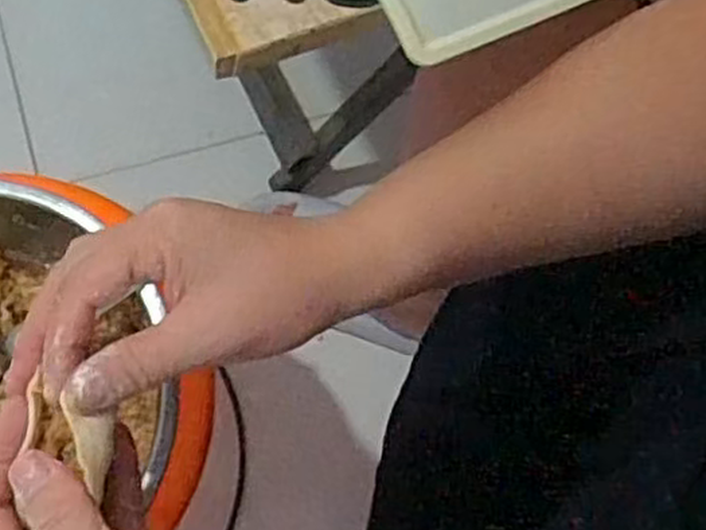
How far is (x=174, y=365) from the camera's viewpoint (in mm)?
304

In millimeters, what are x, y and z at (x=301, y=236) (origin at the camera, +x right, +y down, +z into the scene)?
(-20, -11, 322)

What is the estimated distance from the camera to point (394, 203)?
0.338m

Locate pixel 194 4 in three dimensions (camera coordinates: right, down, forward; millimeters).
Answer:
(-64, -105, 331)

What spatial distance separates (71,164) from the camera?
2.852ft

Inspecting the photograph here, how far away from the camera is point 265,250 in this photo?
0.312m

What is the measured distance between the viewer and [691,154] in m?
0.356

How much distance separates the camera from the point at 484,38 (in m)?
0.352

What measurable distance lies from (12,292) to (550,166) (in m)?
0.300

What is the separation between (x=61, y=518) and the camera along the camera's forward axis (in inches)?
11.12

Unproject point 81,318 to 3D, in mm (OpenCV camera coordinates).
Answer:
(-97, 19, 300)

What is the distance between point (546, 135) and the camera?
13.55 inches

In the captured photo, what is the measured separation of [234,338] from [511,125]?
13.9 cm

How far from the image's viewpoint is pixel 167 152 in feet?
2.843

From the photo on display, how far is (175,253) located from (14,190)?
0.641 feet
